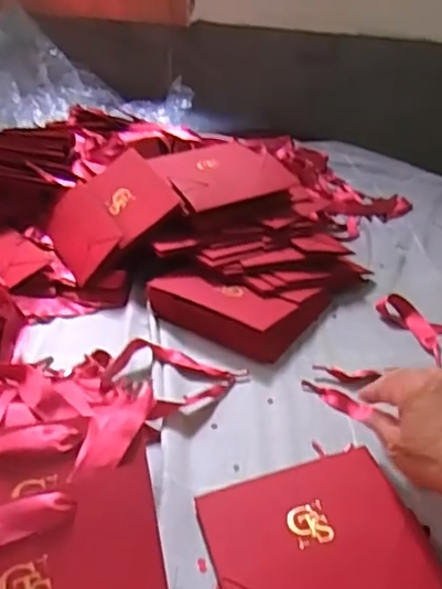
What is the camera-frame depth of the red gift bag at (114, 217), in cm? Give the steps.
Edges: (57, 253), (157, 173)
True size across the view ≈ 14.7 cm
Apparent size = √((157 − 57)² + (253 − 173)²) = 128 px
Focal length ≈ 630 px
Distance from the camera = focal length × true size ÷ apparent size = 630 × 14.7 ÷ 128 = 72.4 cm
